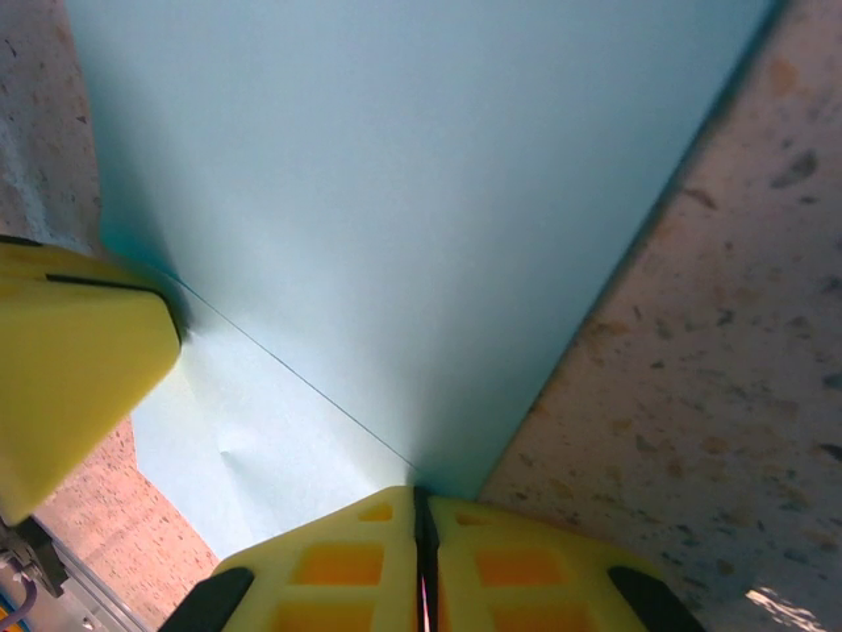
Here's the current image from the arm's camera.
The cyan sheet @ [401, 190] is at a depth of 7 cm.
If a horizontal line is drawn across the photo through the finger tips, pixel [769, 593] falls below it.
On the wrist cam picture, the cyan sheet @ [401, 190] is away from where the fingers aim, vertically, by 6 cm up.
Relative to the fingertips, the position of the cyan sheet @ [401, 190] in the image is higher.
